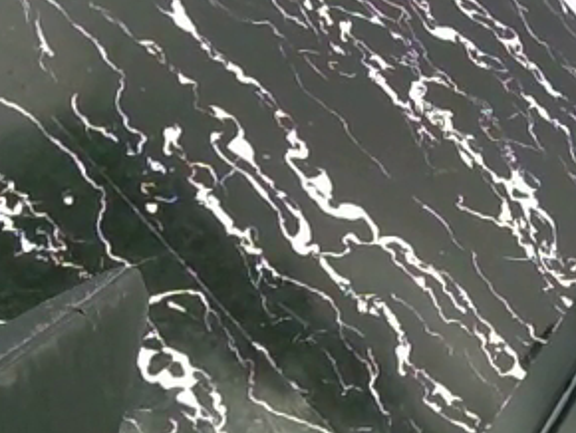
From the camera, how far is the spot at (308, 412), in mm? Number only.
474
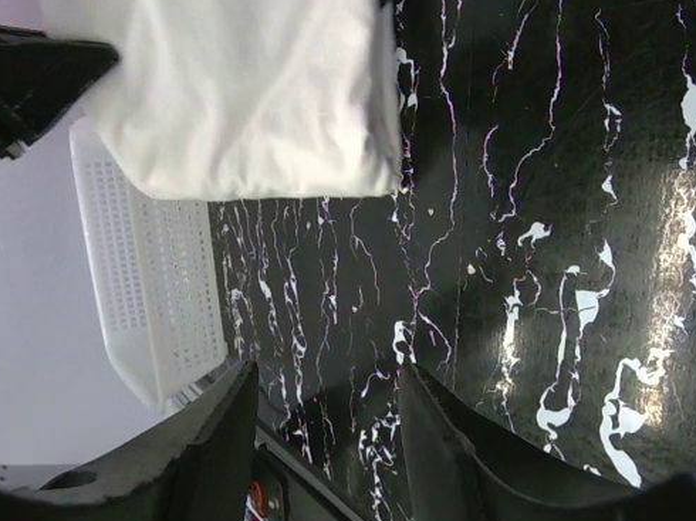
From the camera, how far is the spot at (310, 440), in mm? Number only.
573
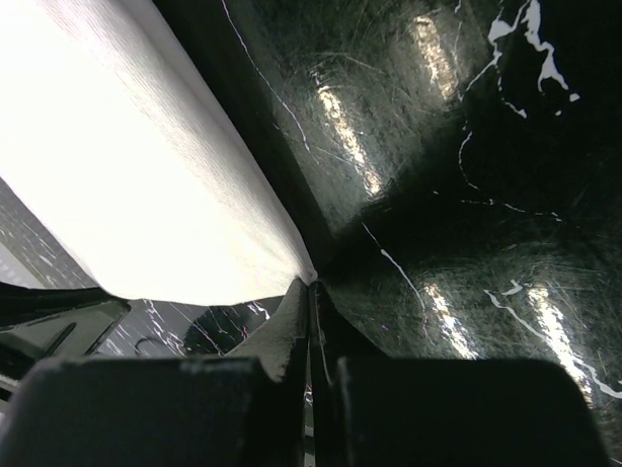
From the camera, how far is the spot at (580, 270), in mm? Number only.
89
